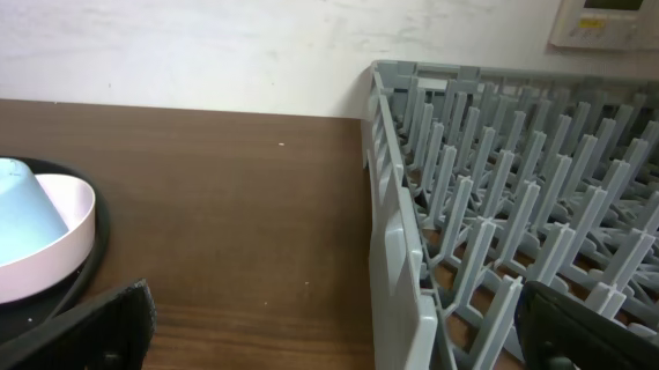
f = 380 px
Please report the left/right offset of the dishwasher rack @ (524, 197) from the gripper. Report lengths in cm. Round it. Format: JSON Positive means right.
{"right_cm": 15}
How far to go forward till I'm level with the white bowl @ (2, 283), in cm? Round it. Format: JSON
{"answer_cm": 13}
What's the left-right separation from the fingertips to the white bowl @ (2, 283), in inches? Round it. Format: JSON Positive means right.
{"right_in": -9}
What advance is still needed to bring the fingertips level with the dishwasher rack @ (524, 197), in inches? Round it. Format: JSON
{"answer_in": 7}
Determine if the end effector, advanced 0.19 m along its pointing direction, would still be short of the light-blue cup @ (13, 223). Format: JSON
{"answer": false}
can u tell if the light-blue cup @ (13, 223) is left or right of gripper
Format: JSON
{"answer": "left"}
